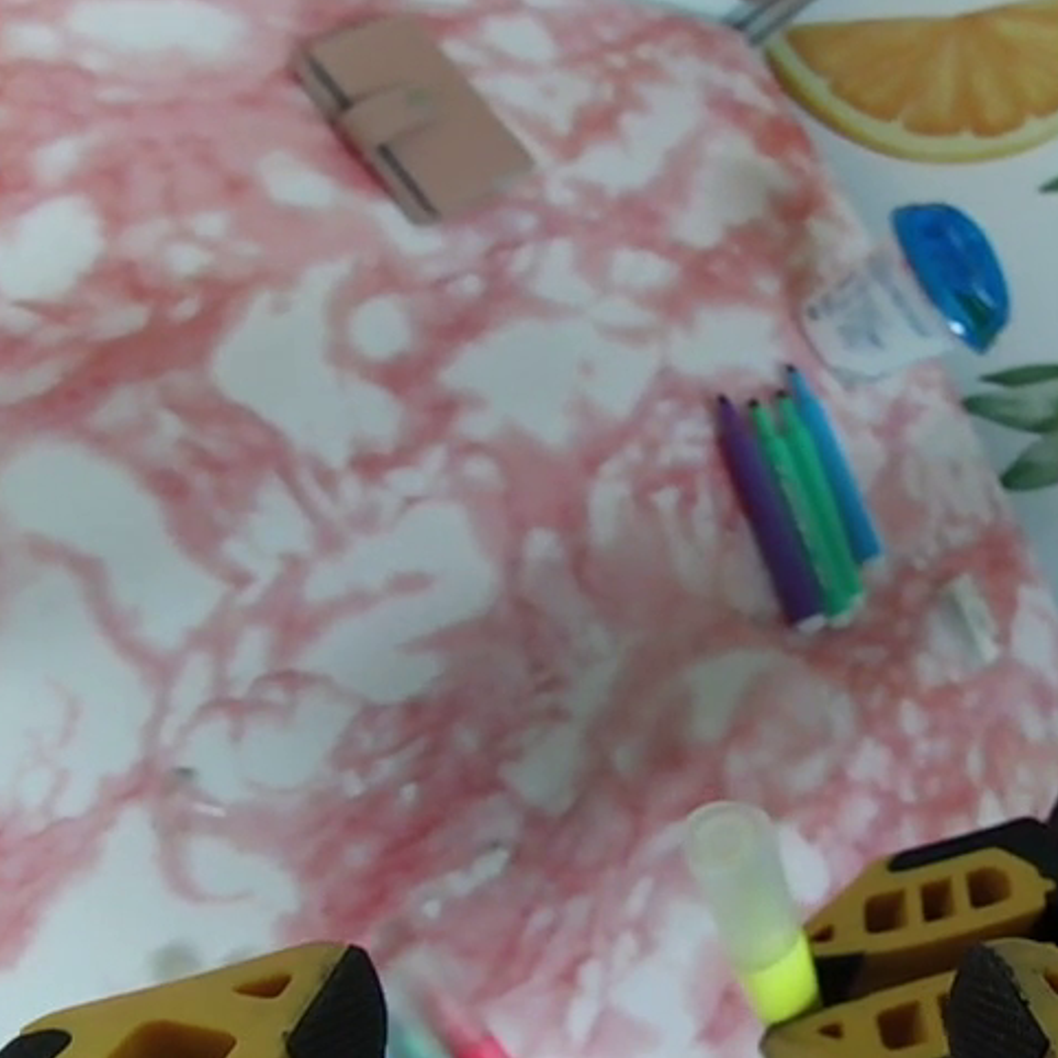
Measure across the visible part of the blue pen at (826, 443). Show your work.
Real size ≈ 11.2 cm
Edge pixels: (800, 372), (871, 561)
Apparent size = sqrt((871 - 800)^2 + (561 - 372)^2) = 202 px
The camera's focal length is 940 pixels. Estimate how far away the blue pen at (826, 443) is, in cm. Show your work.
Depth = focal length * real size / apparent size = 940 * 11.2 / 202 = 52.1 cm
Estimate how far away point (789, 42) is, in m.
0.735
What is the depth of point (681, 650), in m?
0.385
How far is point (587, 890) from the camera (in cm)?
30.9
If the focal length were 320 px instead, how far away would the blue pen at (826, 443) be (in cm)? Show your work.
Depth = focal length * real size / apparent size = 320 * 11.2 / 202 = 17.7 cm
